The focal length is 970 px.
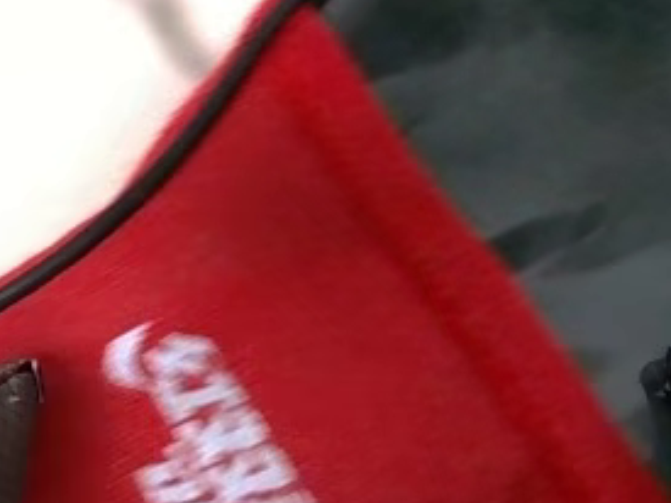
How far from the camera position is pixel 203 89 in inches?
4.78

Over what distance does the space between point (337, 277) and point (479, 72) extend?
3.2 centimetres

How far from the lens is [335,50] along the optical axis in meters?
0.114

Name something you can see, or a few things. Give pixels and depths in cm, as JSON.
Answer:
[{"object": "red panel", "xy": [286, 450], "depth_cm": 9.9}]

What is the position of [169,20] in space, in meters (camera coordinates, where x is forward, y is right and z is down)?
(0.141, -0.024, -0.034)

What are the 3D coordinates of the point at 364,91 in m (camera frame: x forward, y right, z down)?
(0.112, 0.003, -0.018)

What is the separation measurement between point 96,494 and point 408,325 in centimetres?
3.8

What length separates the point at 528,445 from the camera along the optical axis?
9.7 cm

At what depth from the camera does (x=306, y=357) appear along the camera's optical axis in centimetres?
10.3

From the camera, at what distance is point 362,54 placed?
0.122 meters

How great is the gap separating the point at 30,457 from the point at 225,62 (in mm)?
53

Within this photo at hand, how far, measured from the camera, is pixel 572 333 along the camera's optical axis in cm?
10.8

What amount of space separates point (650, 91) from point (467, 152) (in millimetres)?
22

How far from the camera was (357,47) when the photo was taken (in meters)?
0.122

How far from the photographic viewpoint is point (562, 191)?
0.370 feet
